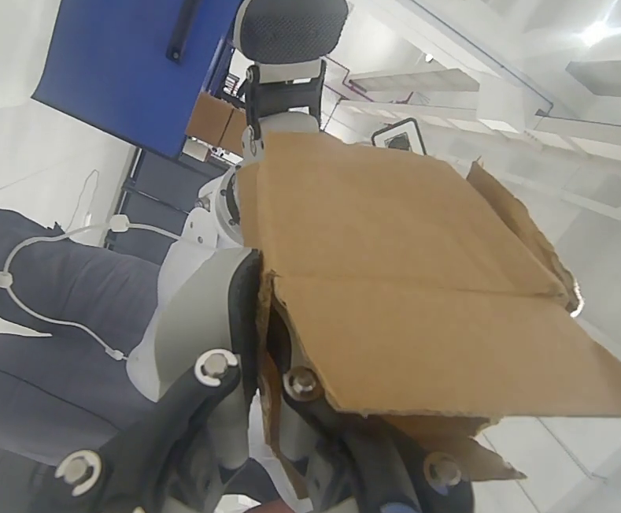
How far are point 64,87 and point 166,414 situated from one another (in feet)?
1.947

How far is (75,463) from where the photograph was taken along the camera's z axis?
65 millimetres

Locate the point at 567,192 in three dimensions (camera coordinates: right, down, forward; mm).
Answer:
(3443, -849, 5437)

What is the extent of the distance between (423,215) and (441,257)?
20mm

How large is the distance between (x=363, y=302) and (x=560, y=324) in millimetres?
52

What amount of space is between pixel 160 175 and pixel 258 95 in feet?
13.464

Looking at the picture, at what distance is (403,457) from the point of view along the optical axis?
7.9 cm

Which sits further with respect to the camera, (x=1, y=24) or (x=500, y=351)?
(x=1, y=24)

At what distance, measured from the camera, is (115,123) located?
1.816 feet

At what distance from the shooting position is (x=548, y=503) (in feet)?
14.868

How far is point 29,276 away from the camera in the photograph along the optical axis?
70.0cm

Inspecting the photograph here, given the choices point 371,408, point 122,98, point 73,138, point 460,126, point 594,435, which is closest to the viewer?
point 371,408

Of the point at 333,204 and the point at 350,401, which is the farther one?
the point at 333,204

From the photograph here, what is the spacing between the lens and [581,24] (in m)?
4.860

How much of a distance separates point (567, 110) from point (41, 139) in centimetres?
635.6

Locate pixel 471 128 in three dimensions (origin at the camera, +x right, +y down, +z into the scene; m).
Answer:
(2.592, -2.059, 6.554)

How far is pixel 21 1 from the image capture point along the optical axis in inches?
14.16

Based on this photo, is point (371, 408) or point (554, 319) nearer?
point (371, 408)

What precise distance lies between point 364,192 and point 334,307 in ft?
0.184

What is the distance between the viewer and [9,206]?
1.757 metres

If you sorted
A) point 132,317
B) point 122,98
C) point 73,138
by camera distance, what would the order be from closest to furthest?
point 122,98 < point 132,317 < point 73,138

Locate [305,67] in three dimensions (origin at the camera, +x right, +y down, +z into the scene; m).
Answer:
(-0.003, -0.107, 0.222)

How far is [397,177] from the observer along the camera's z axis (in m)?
0.148
